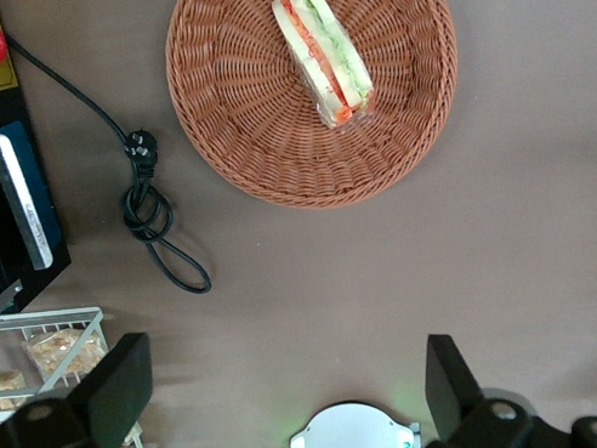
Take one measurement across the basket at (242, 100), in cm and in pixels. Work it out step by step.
Physical size ≈ 28.8 cm
Opposite edges: (168, 58), (456, 58)
Size in the image = 456 - 168 = 288 px
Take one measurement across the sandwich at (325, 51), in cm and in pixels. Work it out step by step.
Physical size ≈ 5.2 cm
Opposite edges: (297, 65), (349, 41)
Size in the image = √((349 - 297)² + (65 - 41)²) = 57 px
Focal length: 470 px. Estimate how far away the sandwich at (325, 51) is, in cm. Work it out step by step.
Distance from the camera = focal length × physical size / size in the image = 470 × 5.2 / 57 = 42.9 cm
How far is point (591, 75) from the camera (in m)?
0.524
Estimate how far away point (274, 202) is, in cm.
52.6
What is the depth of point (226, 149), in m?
0.522
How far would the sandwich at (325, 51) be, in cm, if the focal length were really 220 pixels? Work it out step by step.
Distance from the camera = focal length × physical size / size in the image = 220 × 5.2 / 57 = 20.1 cm
